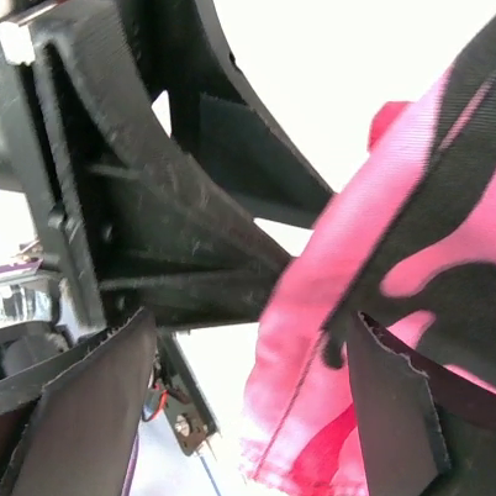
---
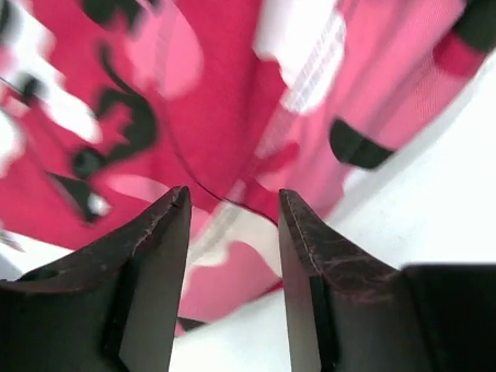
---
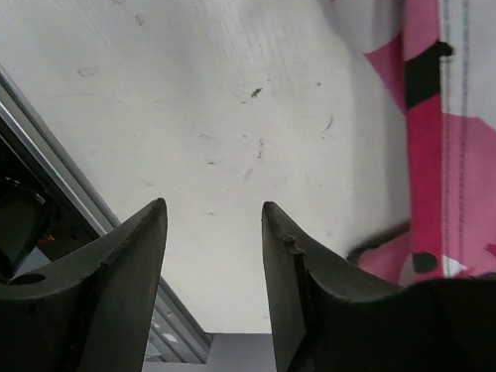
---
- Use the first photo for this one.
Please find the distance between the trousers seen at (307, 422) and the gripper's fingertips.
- Something like 43 millimetres.
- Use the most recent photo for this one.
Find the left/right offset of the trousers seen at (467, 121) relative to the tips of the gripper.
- Just about 102 millimetres right.
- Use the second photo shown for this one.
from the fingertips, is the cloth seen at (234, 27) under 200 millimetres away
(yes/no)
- Yes.
